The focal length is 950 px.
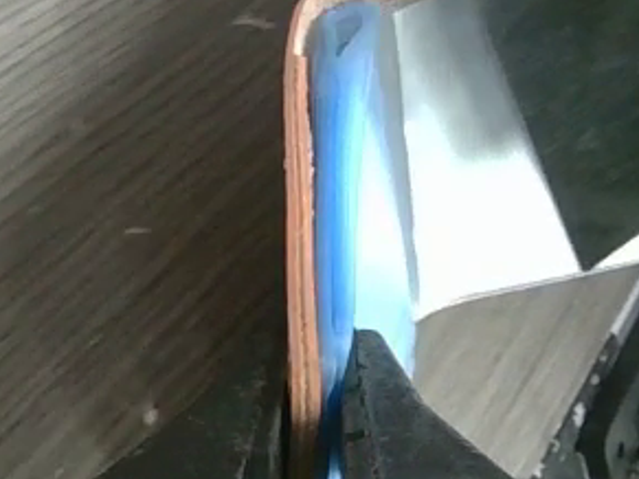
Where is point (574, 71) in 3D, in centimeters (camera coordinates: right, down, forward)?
(4.2, -2.8, 15.5)

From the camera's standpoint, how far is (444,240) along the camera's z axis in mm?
182

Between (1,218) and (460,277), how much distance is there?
8.9 centimetres

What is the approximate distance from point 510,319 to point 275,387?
0.172 meters

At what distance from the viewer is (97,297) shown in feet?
0.518

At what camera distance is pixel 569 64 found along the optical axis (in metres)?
0.154

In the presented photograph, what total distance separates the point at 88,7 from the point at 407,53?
0.173 ft

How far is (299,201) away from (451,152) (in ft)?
0.178

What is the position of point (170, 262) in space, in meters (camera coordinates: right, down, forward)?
(-0.027, 0.004, 0.170)

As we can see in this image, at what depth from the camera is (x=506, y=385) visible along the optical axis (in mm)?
279

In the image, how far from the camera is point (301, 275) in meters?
0.118

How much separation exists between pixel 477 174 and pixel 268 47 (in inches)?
1.93

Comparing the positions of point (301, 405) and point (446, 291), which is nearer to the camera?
point (301, 405)

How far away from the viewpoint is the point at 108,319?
160 millimetres

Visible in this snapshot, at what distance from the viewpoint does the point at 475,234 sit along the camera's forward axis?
18.1cm

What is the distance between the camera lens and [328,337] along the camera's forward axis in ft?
0.382

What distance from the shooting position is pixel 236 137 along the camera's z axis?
0.597 feet

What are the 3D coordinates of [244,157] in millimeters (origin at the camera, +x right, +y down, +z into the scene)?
(-14, -16, 184)
